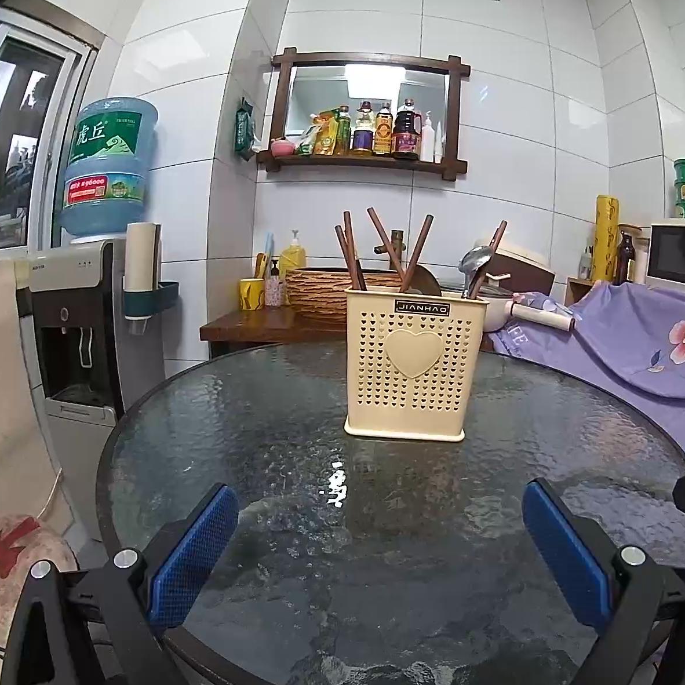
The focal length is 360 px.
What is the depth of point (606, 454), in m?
0.368
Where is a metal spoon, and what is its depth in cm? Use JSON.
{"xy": [476, 258], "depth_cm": 38.5}
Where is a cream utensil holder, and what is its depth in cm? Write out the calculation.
Pixel: (412, 348)
Edge pixels: (347, 359), (474, 368)
Apparent span = √((474 − 347)² + (368 − 359)²) = 127 px
Real span ≈ 13.1 cm
Distance = focal length × real span ÷ apparent span = 360 × 13.1 ÷ 127 = 37.1 cm
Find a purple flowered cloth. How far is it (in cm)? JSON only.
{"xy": [676, 374], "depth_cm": 65.6}
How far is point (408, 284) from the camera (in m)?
0.364
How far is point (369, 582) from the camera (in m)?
0.204
